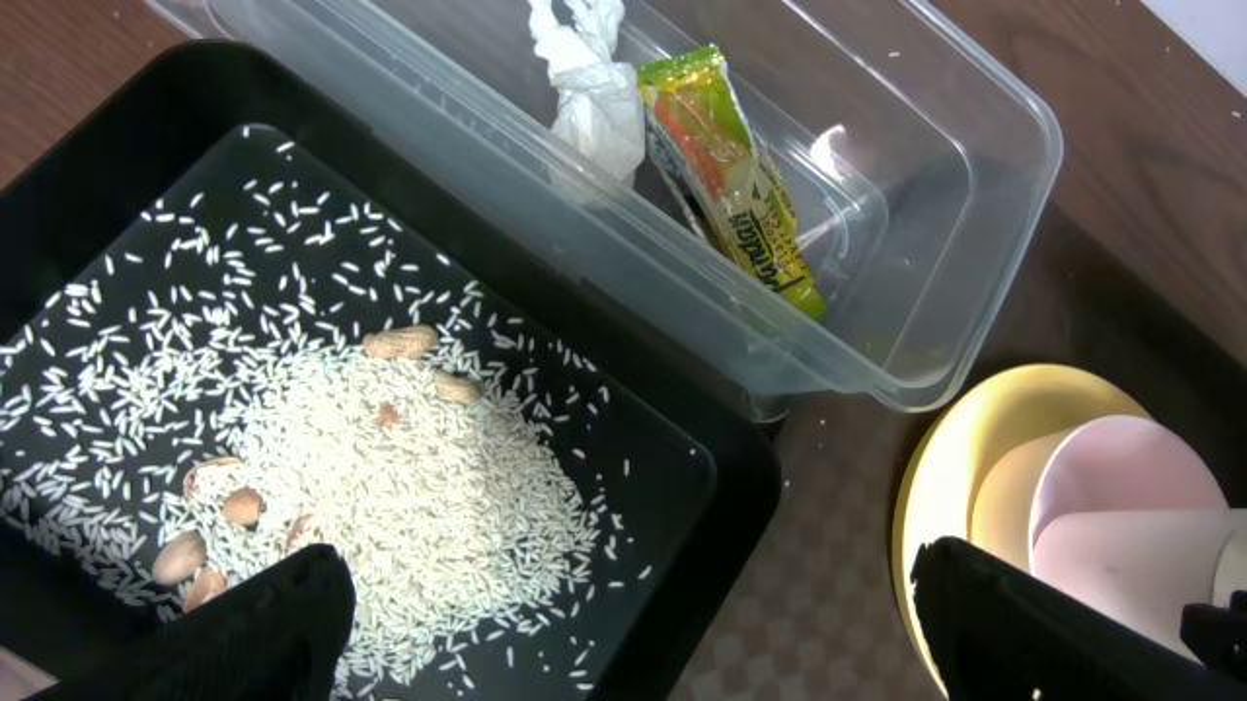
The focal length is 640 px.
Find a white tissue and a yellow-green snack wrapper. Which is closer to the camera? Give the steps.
White tissue: pixel (599, 125), depth ≈ 25.1 cm
Yellow-green snack wrapper: pixel (712, 158), depth ≈ 27.6 cm
Depths: 25.1 < 27.6
Closer to the camera: white tissue
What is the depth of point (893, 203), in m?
0.31
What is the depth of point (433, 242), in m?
0.26
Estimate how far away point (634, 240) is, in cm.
19.6
